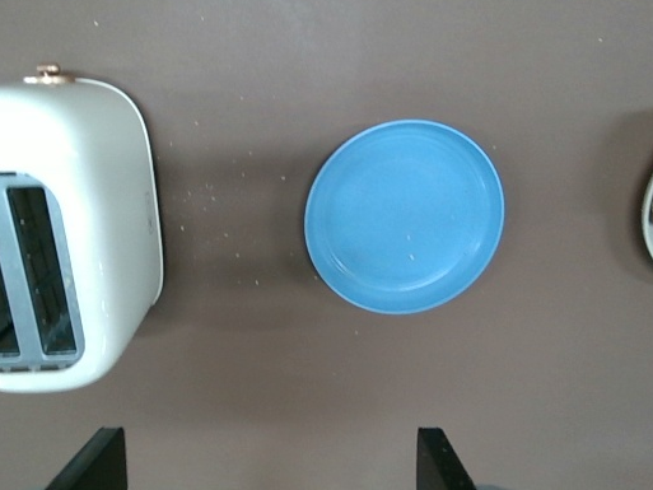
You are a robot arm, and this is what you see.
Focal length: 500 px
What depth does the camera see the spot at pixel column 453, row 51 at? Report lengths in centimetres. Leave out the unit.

46.7

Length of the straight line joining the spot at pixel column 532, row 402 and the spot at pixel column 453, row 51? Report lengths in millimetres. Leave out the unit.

423

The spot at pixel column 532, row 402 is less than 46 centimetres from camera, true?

Nope.

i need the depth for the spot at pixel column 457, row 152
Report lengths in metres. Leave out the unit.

0.489

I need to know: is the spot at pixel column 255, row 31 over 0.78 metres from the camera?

Nope.

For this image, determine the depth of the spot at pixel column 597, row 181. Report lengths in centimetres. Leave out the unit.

52.4

